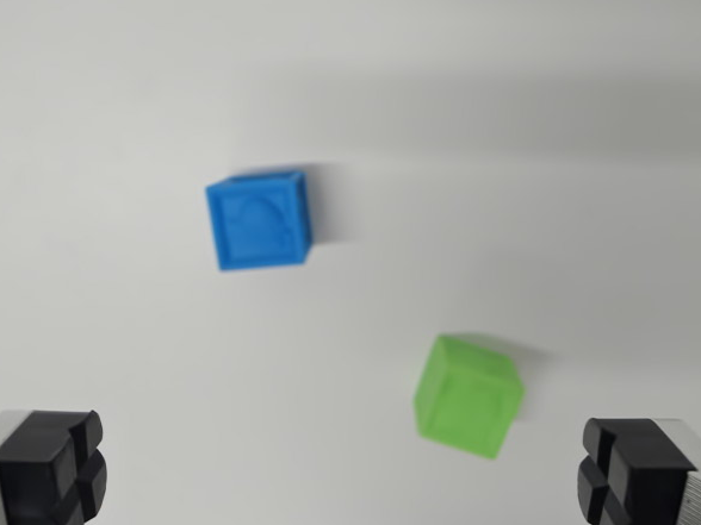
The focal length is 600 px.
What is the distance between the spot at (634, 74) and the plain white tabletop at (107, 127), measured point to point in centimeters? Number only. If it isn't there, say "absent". 34.5
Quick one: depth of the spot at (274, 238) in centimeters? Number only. 37.2
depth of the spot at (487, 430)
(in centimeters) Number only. 39.1
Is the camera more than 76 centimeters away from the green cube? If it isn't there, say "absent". No
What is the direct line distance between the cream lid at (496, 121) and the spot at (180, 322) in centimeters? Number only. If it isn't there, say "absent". absent
